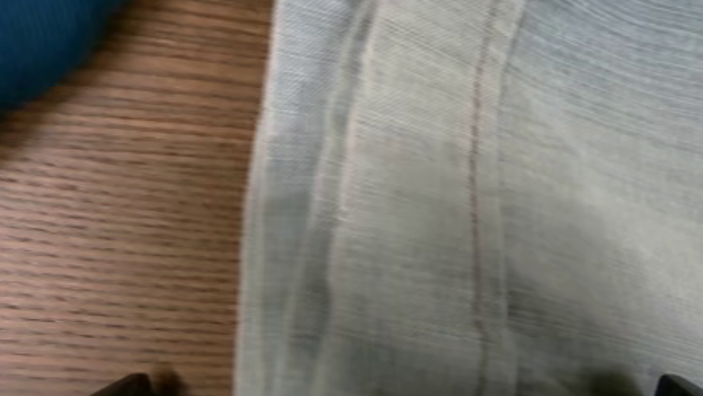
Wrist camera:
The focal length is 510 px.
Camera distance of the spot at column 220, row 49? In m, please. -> 0.121
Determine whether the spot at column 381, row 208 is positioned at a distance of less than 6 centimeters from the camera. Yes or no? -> No
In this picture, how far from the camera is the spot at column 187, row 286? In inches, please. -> 4.4
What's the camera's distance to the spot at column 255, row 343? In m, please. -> 0.110
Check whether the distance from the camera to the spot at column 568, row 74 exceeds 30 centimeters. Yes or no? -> No
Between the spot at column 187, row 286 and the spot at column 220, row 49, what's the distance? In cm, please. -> 5.3
